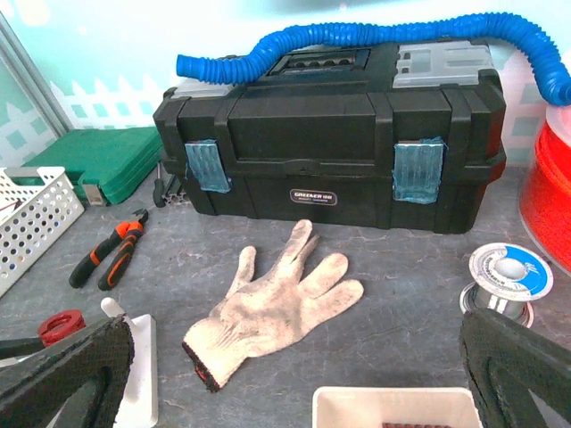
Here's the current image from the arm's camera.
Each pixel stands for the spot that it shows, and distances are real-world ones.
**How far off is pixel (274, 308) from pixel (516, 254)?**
23.6 cm.

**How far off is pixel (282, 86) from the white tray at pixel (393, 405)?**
33.3 cm.

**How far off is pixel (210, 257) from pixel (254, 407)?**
20.5 cm.

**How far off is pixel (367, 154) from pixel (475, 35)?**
21.7 cm.

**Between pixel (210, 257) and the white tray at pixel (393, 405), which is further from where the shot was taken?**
Pixel (210, 257).

